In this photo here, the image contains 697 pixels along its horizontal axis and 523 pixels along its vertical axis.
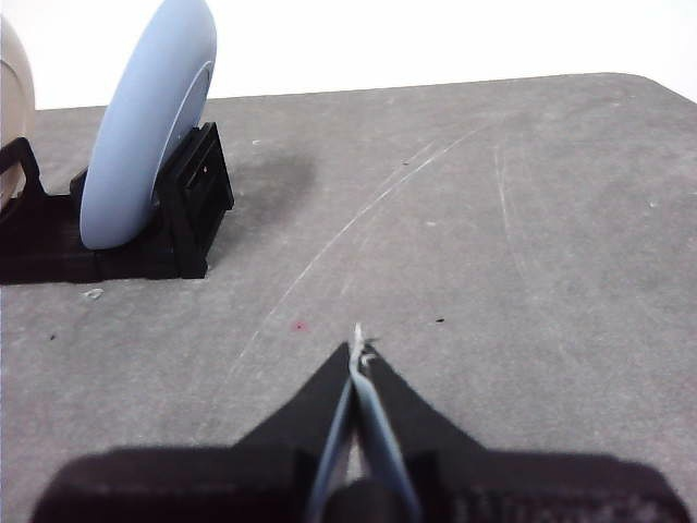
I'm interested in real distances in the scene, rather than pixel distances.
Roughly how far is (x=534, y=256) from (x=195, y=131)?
274mm

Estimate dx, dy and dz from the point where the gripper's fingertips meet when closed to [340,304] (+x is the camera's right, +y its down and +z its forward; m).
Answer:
(-0.011, 0.004, 0.198)

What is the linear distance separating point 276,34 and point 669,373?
2.101 feet

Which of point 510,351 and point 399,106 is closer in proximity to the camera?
point 510,351

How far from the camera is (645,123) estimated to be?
57.0cm

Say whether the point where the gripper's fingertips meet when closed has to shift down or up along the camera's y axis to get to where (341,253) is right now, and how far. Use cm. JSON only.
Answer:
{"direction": "up", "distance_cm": 3.1}

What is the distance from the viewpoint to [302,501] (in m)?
0.06

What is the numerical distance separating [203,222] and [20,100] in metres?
0.19

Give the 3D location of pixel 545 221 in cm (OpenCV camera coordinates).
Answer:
(15.5, -3.2, 40.6)

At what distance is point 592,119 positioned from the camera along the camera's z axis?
59.1cm

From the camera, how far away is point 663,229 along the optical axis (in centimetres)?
38.7

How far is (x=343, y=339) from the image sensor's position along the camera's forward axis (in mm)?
305

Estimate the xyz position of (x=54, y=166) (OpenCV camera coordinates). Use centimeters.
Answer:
(-34.3, -10.6, 56.0)

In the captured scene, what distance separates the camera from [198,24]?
1.012ft

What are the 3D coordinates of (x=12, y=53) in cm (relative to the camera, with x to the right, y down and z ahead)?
(-25.9, -15.5, 36.7)

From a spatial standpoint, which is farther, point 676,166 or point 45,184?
point 45,184

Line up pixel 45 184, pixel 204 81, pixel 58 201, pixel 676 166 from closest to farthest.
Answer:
1. pixel 204 81
2. pixel 58 201
3. pixel 676 166
4. pixel 45 184

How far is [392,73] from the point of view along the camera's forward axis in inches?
29.04

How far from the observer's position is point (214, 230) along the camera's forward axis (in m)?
0.41

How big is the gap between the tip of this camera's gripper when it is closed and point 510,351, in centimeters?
18.2

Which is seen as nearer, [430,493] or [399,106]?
[430,493]

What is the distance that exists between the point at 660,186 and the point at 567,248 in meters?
0.15

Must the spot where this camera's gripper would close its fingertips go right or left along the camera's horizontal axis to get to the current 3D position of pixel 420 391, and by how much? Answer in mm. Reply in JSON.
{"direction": "right", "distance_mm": 35}

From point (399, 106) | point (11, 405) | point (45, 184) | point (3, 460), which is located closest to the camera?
point (3, 460)

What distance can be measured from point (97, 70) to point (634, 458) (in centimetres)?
78.6

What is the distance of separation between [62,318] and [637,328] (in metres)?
0.37

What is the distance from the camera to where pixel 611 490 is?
0.174 ft
